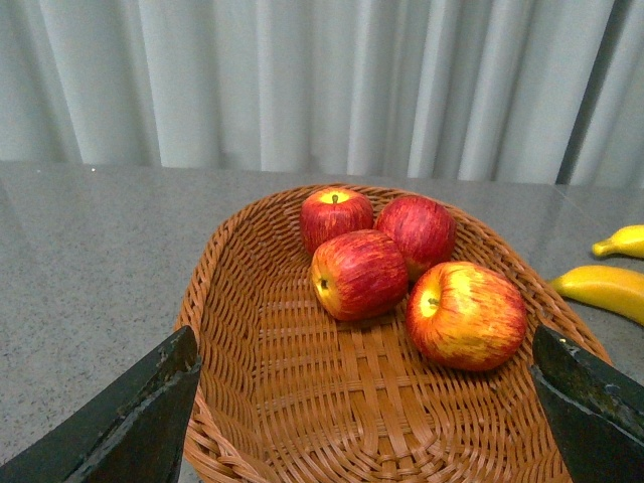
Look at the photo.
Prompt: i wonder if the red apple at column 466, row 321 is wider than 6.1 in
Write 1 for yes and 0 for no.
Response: 0

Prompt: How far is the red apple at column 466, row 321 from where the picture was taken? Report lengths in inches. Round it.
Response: 9

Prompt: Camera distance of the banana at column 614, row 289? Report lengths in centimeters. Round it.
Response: 34

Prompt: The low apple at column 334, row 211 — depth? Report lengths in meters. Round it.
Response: 0.34

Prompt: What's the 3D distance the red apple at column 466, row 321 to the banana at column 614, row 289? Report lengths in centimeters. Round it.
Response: 20

